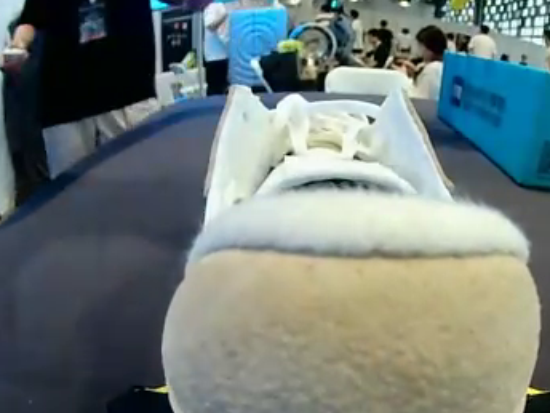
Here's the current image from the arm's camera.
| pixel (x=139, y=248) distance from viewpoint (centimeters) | 25 |
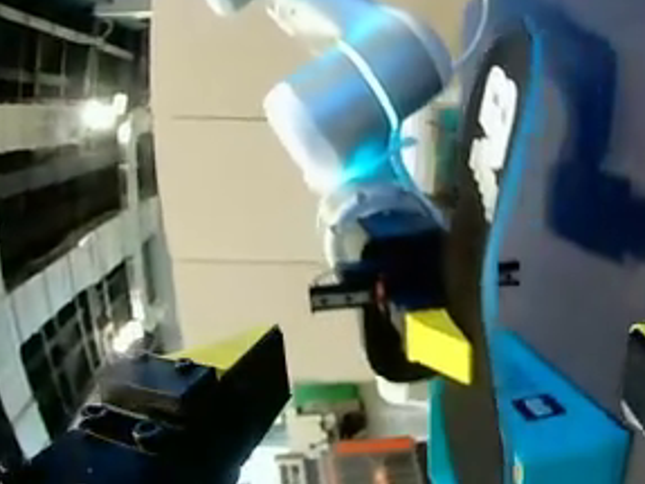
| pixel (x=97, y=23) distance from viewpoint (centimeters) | 576 |
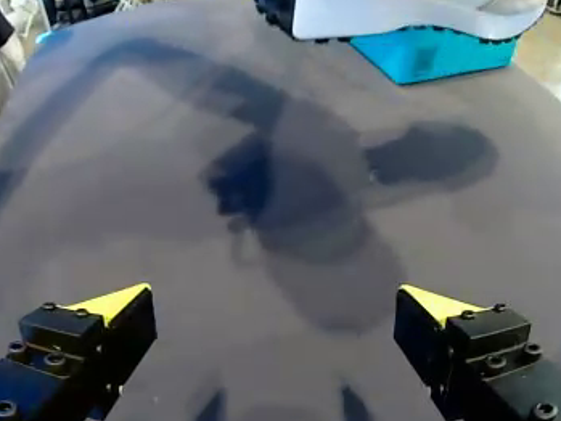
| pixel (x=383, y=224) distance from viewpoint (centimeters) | 31 |
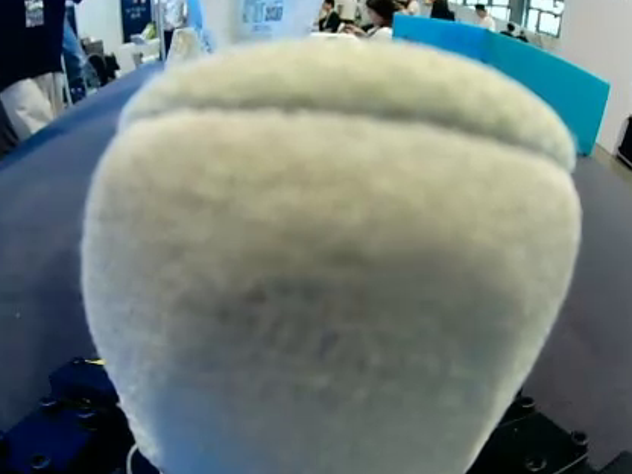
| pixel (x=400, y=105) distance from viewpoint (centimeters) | 4 |
